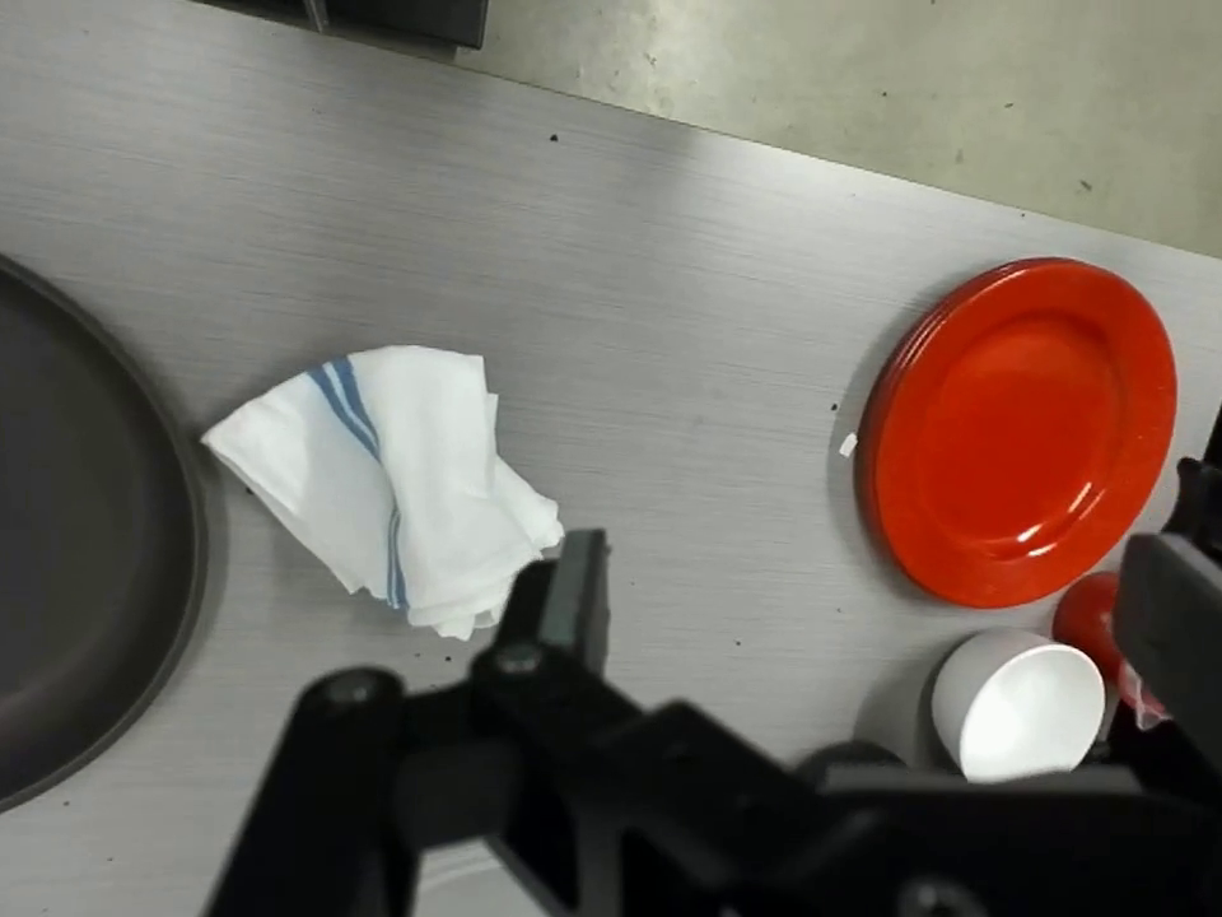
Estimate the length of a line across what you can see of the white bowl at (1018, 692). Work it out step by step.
True size ≈ 11.5 cm
Edges: (932, 714), (1104, 690)
Size in pixels = √((1104 − 932)² + (714 − 690)²) = 174 px
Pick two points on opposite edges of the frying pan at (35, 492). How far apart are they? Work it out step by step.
True size ≈ 23.7 cm
Edges: (36, 277), (36, 792)
Size in pixels = 792 − 277 = 515 px
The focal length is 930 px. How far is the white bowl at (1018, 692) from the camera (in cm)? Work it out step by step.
Depth = focal length × true size ÷ size in pixels = 930 × 11.5 ÷ 174 = 61.5 cm
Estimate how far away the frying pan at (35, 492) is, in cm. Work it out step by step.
Depth = focal length × true size ÷ size in pixels = 930 × 23.7 ÷ 515 = 42.8 cm
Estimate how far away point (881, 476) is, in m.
0.565
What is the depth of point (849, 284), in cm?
54.6
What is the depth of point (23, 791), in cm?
43.2
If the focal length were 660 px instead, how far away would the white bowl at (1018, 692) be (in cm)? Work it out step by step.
Depth = focal length × true size ÷ size in pixels = 660 × 11.5 ÷ 174 = 43.6 cm
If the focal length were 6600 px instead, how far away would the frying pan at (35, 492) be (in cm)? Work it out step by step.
Depth = focal length × true size ÷ size in pixels = 6600 × 23.7 ÷ 515 = 303.7 cm
